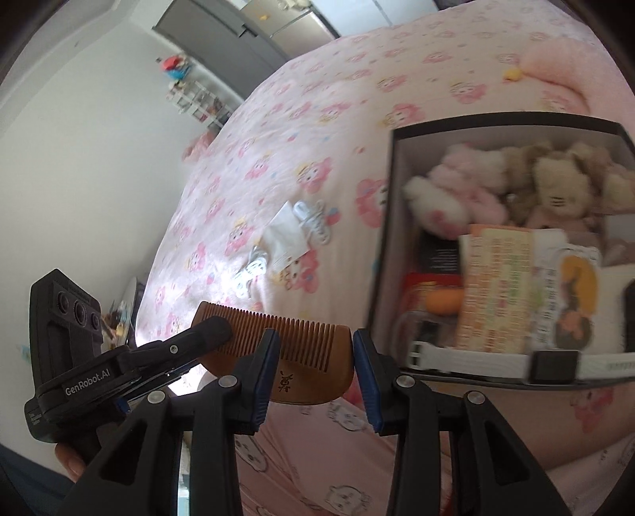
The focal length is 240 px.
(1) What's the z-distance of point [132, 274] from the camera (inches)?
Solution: 65.0in.
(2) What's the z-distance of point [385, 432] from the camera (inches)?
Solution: 2.6in.
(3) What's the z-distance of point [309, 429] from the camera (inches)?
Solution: 7.7in.
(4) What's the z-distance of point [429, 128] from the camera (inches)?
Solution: 8.0in.
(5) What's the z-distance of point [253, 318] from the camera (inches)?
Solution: 5.8in.
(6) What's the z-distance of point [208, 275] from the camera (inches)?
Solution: 20.6in.
